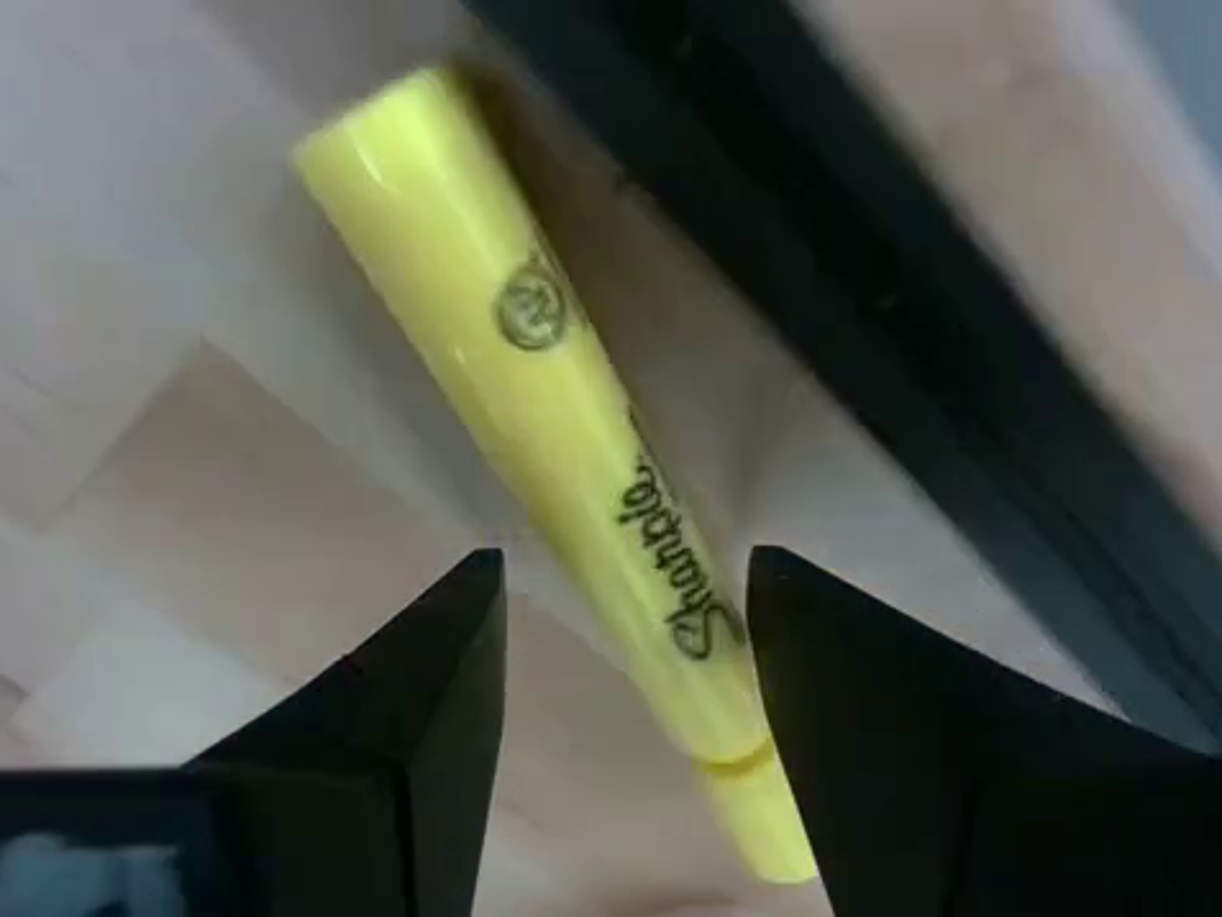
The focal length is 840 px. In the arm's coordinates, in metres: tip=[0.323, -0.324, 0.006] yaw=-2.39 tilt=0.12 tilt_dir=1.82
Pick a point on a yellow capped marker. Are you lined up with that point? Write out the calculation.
Yellow capped marker: at (567, 434)
Where the gripper would land: (644, 592)
Offset right in the picture ~ -0.010 m
Offset up in the picture ~ 0.026 m
Picture right, in the arm's axes = (cos(yaw), sin(yaw)) = (cos(-2.39), sin(-2.39)) = (-0.731, -0.683)
Picture up, in the arm's axes = (-sin(yaw), cos(yaw)) = (0.683, -0.731)
Move = offset right * picture right + offset up * picture up = -0.010 * (-0.731, -0.683) + 0.026 * (0.683, -0.731) = (0.025, -0.012) m
New position = tip + move = (0.323, -0.324) + (0.025, -0.012) = (0.348, -0.336) m
Length of the move = sqrt(0.025**2 + (-0.012)**2) = 0.028 m
Lined up (within 0.02 m)? 0.028 >= 0.02, so no
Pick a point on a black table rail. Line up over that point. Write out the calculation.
Black table rail: at (874, 354)
Where the gripper would land: (644, 592)
Offset right in the picture ~ 0.024 m
Offset up in the picture ~ 0.034 m
Picture right, in the arm's axes = (cos(yaw), sin(yaw)) = (cos(-2.39), sin(-2.39)) = (-0.731, -0.683)
Picture up, in the arm's axes = (-sin(yaw), cos(yaw)) = (0.683, -0.731)
Move = offset right * picture right + offset up * picture up = 0.024 * (-0.731, -0.683) + 0.034 * (0.683, -0.731) = (0.006, -0.041) m
New position = tip + move = (0.323, -0.324) + (0.006, -0.041) = (0.329, -0.365) m
Length of the move = sqrt(0.006**2 + (-0.041)**2) = 0.041 m
Lined up before moving (within 0.02 m)? 0.041 >= 0.02, so no
